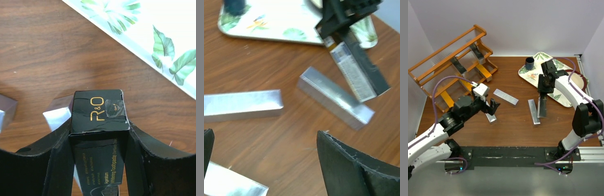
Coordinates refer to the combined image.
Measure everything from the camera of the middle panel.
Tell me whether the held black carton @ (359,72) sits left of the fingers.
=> nope
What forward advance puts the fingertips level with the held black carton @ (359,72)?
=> 7.5 in ahead.
